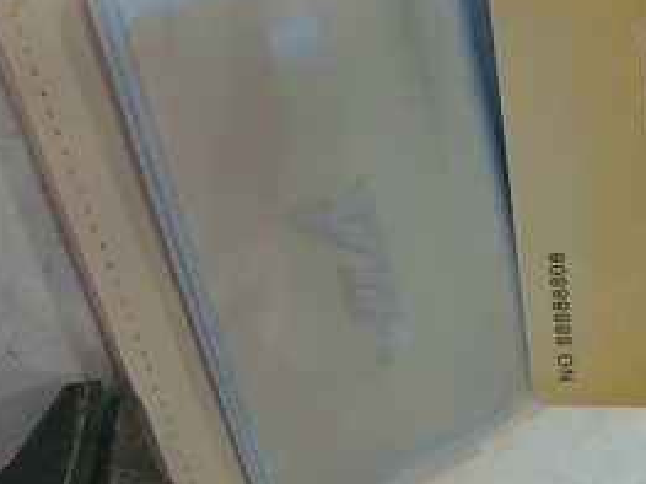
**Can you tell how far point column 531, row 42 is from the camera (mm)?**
165 millimeters

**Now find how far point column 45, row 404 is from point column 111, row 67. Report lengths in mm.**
52 millimeters

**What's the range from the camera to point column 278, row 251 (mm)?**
159 millimeters

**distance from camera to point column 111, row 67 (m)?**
0.141 meters

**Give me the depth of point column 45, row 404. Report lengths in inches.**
5.6 inches

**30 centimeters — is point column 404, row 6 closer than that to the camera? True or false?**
true

